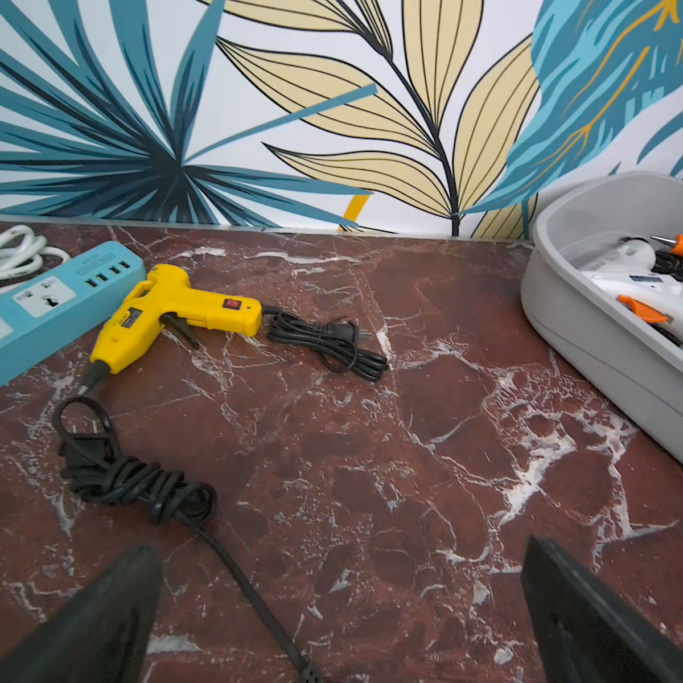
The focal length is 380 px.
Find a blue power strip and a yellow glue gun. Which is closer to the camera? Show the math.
Blue power strip: pixel (2, 337), depth ≈ 28.4 cm
Yellow glue gun: pixel (161, 302), depth ≈ 33.3 cm
Depths: 28.4 < 33.3
Closer to the camera: blue power strip
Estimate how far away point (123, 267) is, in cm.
34.6
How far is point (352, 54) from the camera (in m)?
0.371
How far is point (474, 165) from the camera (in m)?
0.468
